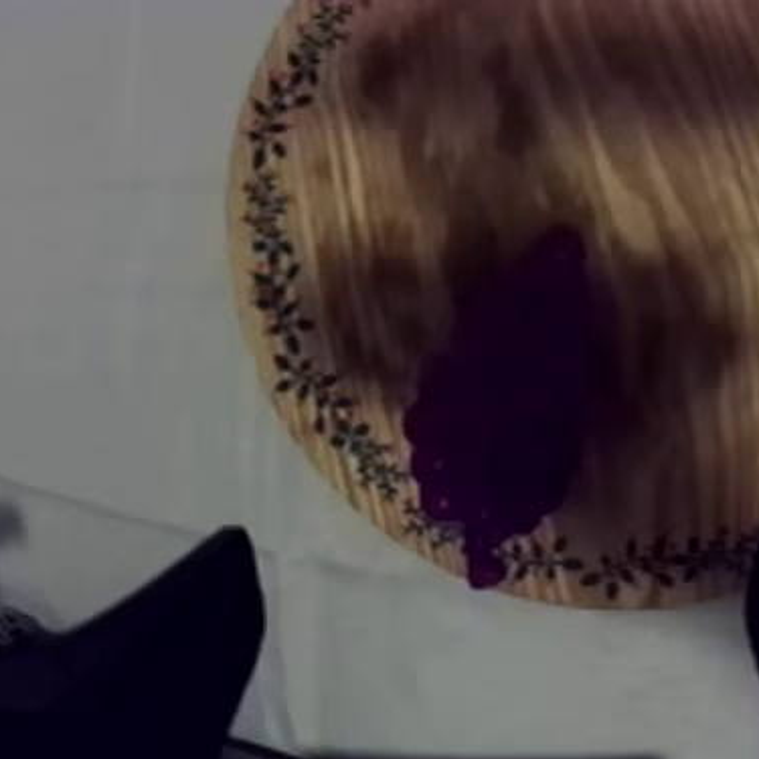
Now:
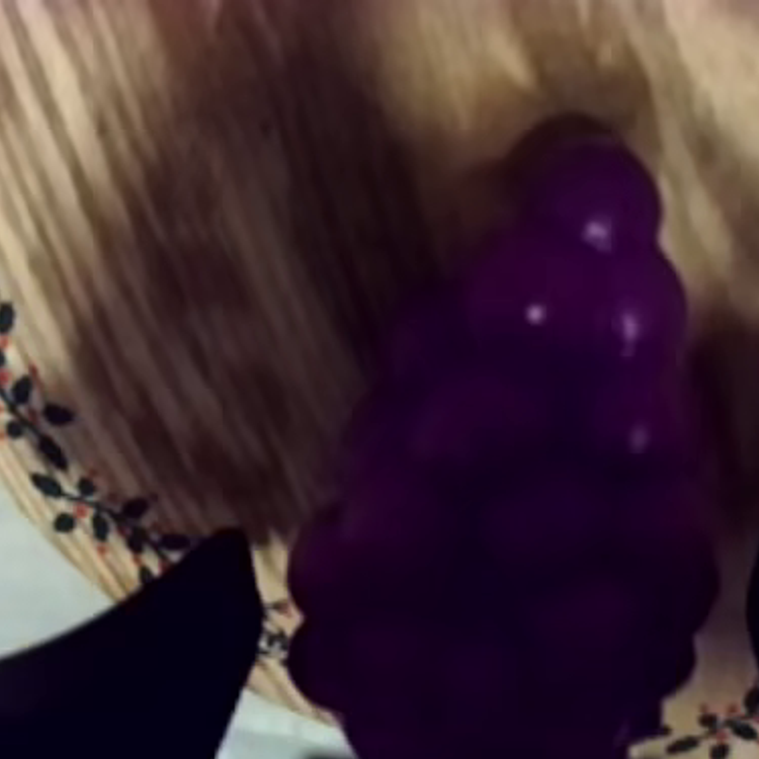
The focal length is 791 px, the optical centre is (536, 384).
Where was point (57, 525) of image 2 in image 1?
[279, 387]
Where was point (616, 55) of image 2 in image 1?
[582, 201]
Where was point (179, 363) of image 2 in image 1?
[376, 308]
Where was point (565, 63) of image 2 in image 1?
[562, 203]
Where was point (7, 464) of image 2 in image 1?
[263, 348]
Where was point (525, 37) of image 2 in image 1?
[547, 191]
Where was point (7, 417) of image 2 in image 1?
[273, 322]
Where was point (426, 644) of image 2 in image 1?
[465, 399]
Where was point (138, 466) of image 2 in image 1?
[339, 358]
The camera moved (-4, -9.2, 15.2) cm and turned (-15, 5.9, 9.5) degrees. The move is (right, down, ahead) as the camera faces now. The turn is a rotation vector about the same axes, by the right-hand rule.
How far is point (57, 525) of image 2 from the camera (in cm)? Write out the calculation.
In image 1: (279, 387)
Lens distortion: too large to triangulate
Depth by eye ≈ 15.1 cm
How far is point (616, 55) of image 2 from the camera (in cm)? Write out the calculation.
In image 1: (582, 201)
Lens distortion: too large to triangulate
Depth by eye ≈ 10.8 cm
